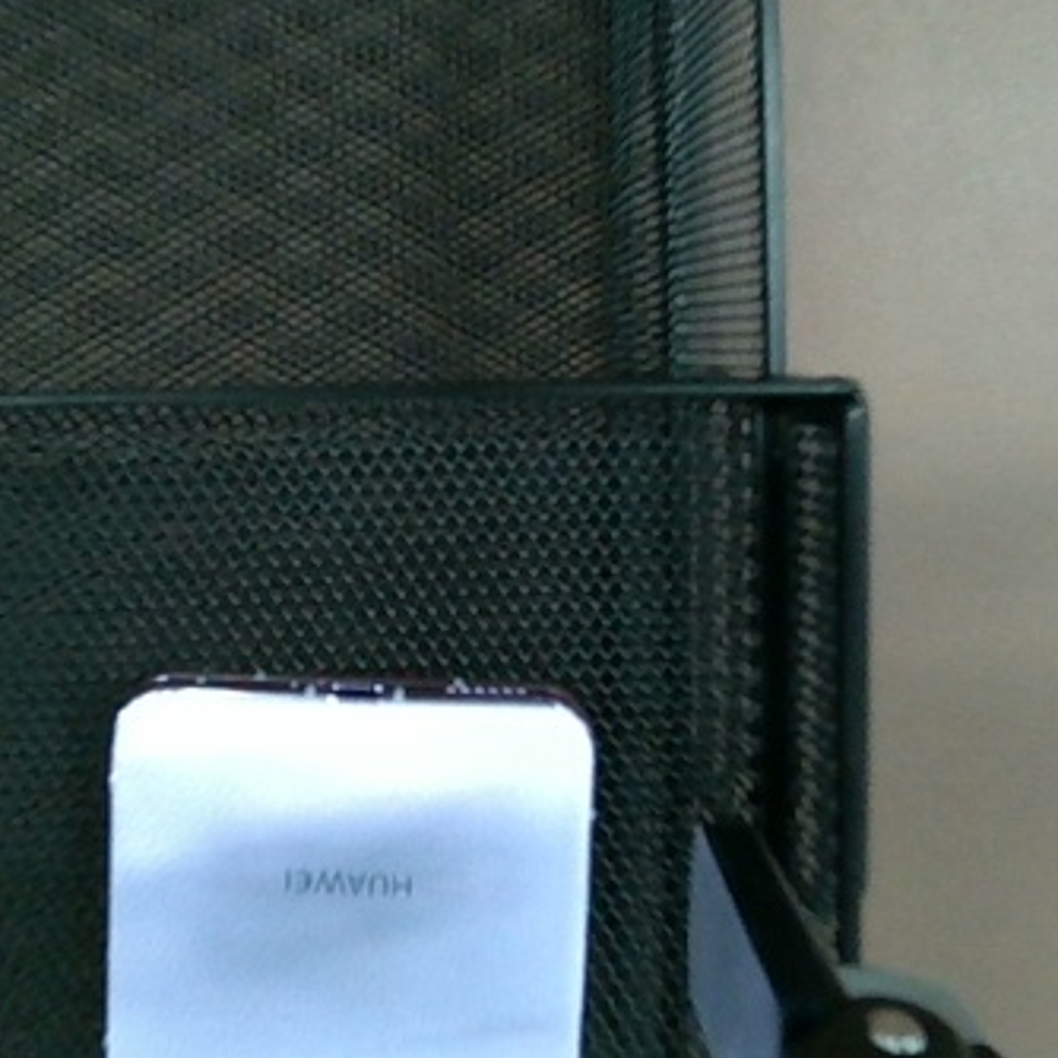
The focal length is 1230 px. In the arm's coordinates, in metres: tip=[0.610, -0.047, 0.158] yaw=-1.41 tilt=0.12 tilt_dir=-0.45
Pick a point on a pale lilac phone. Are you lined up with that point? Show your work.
Pale lilac phone: at (350, 926)
Going straight down, the gripper lands at: (344, 801)
Gap right in the picture ≈ 0.001 m
Gap up in the picture ≈ -0.019 m
Picture right, in the arm's axes = (cos(yaw), sin(yaw)) = (cos(-1.41), sin(-1.41)) = (0.160, -0.987)
Picture up, in the arm's axes = (-sin(yaw), cos(yaw)) = (0.987, 0.160)
Move = gap right · picture right + gap up · picture up = 0.001 · (0.160, -0.987) + (-0.019) · (0.987, 0.160) = (-0.019, -0.004) m
Goal = tip + move = (0.610, -0.047) + (-0.019, -0.004) = (0.591, -0.051) m
Distance to move = √((-0.019)² + (-0.004)²) = 0.019 m
Lined up (within 0.02 m)? 0.019 < 0.02, so yes
